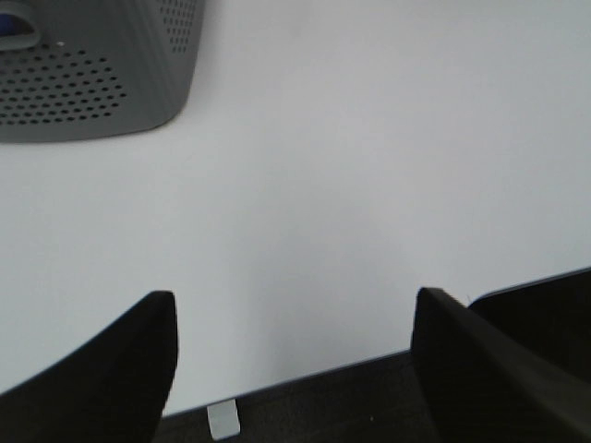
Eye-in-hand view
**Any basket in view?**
Yes.

